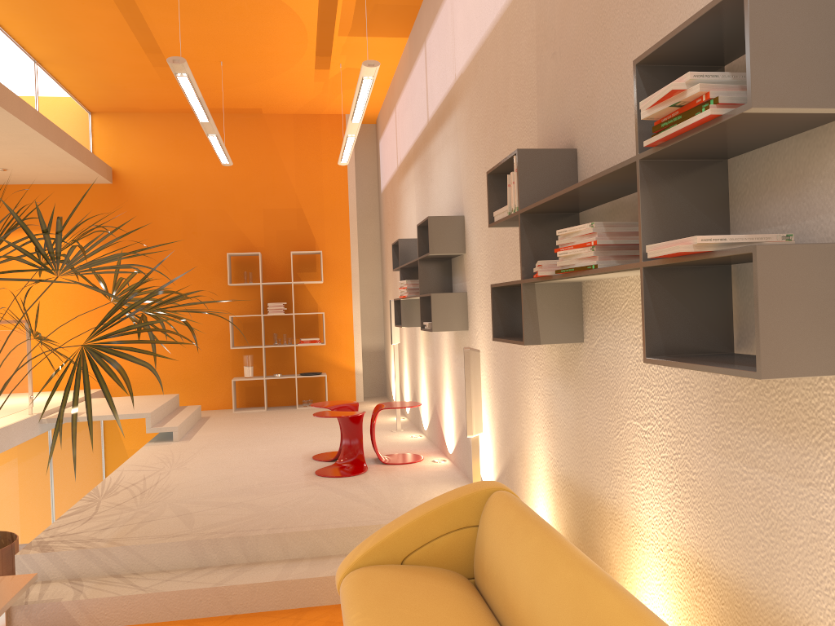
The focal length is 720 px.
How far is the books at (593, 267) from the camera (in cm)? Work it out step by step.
Opposite edges: (555, 273), (631, 261)
True span ≈ 24.8 cm
Span in the image = √((631 - 555)² + (273 - 261)²) = 77 px
Distance = focal length · true span / span in the image = 720 · 24.8 / 77 = 231.9 cm
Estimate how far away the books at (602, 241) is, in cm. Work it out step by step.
Opposite edges: (557, 241), (638, 238)
True span ≈ 26.3 cm
Span in the image = √((638 - 557)² + (241 - 238)²) = 81 px
Distance = focal length · true span / span in the image = 720 · 26.3 / 81 = 233.8 cm
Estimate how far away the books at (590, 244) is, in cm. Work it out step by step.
Opposite edges: (555, 248), (638, 244)
True span ≈ 26.7 cm
Span in the image = √((638 - 555)² + (248 - 244)²) = 83 px
Distance = focal length · true span / span in the image = 720 · 26.7 / 83 = 231.6 cm
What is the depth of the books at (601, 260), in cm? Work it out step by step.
Opposite edges: (556, 263), (638, 258)
True span ≈ 26.6 cm
Span in the image = √((638 - 556)² + (263 - 258)²) = 82 px
Distance = focal length · true span / span in the image = 720 · 26.6 / 82 = 233.6 cm
